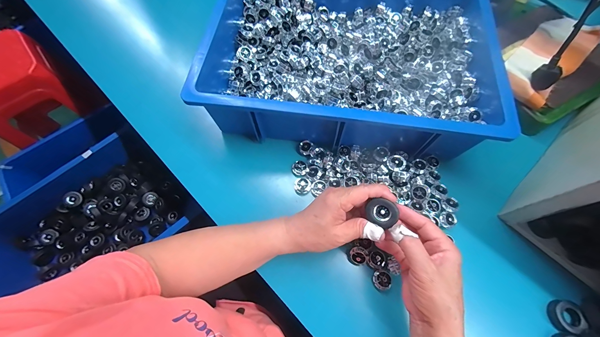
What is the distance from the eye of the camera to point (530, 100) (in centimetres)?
41.9

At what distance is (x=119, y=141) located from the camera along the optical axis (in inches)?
24.93

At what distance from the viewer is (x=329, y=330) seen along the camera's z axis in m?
0.339

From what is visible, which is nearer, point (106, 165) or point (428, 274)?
point (428, 274)

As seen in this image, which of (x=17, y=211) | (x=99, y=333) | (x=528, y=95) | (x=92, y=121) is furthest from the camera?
(x=92, y=121)

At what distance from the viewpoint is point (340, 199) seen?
291mm

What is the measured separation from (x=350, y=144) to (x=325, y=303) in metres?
0.242

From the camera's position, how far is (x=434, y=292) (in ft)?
0.809

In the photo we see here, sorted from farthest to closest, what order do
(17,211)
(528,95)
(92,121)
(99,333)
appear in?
(92,121) → (17,211) → (528,95) → (99,333)

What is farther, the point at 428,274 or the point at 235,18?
the point at 235,18

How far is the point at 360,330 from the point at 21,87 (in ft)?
4.456

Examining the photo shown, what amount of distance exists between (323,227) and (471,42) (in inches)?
15.83

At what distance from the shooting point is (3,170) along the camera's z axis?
3.431 ft

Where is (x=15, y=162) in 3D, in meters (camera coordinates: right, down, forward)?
(-1.189, -0.027, 1.052)

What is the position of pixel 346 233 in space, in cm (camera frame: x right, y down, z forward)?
(5.4, 7.6, 29.3)

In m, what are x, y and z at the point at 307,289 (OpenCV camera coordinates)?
(0.011, 0.173, 0.358)

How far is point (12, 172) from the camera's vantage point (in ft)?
3.492

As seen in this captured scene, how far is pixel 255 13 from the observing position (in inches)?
18.64

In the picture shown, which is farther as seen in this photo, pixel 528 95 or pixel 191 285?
pixel 528 95

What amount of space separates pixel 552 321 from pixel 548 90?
1.160 feet

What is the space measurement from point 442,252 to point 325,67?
1.070ft

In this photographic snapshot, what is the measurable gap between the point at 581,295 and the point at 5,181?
1785 mm

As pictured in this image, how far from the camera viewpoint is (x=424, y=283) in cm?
25.0
